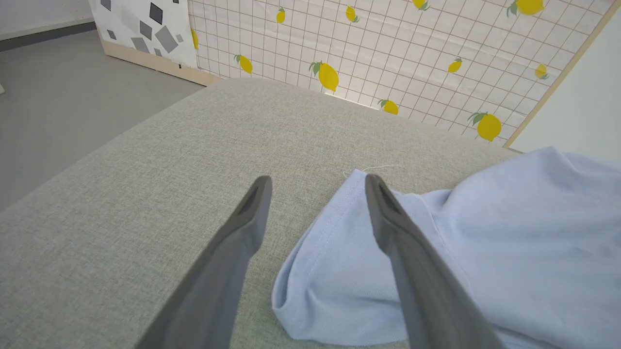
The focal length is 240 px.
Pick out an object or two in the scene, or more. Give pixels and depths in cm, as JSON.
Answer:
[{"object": "lemon-print gridded panel", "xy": [388, 48], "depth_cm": 75.9}]

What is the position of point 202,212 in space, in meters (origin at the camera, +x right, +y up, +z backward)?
(-0.085, -0.038, -0.185)

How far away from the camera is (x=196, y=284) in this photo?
0.194ft

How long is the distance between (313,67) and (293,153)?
0.709 m

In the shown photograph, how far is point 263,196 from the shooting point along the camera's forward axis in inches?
3.73

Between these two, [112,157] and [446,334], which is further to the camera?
[112,157]

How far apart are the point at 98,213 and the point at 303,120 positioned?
227 mm

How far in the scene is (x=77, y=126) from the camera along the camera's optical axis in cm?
77.2

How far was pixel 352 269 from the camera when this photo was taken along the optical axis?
166mm

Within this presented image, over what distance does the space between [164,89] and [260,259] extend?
1.126 m

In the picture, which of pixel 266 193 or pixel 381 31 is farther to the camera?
pixel 381 31

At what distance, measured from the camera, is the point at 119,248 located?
0.157m

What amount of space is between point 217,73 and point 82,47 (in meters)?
0.916

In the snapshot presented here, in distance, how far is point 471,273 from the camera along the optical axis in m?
0.172

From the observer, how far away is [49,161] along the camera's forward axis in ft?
2.132

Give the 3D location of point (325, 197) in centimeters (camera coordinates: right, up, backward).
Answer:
(1.4, -3.0, -21.3)

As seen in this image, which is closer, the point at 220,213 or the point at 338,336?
the point at 338,336

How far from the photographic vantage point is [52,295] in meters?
0.131
